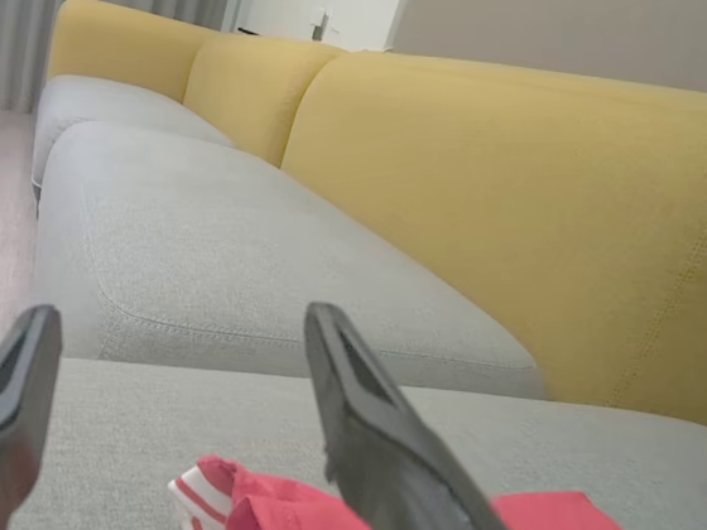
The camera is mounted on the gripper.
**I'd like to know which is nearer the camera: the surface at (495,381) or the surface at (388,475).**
The surface at (388,475).

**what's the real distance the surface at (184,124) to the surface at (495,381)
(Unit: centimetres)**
About 138.3 centimeters.

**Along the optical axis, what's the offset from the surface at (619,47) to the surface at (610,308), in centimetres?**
About -46.1 centimeters.

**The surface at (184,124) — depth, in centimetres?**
About 182.9 centimeters.

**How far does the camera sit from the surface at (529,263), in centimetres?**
About 91.8 centimeters.

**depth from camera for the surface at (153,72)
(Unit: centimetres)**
About 258.3 centimeters.

